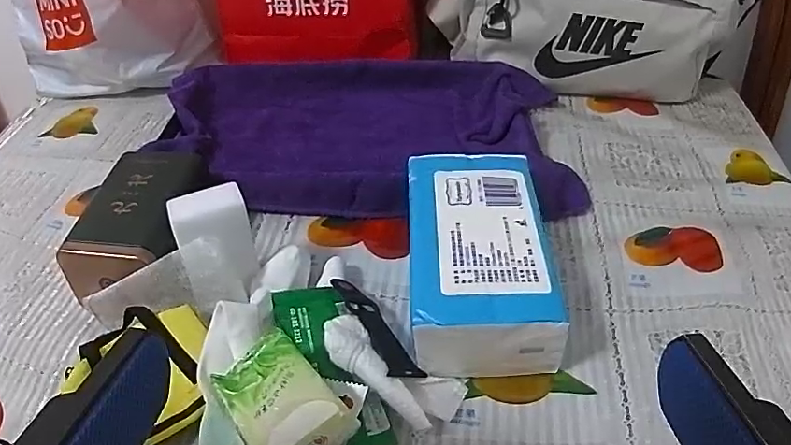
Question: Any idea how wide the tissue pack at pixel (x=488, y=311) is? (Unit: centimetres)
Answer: 8.5

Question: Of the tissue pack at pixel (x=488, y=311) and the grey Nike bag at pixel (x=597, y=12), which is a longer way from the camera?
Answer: grey Nike bag

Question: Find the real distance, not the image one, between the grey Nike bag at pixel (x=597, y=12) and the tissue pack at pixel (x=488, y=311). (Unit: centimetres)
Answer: 38.6

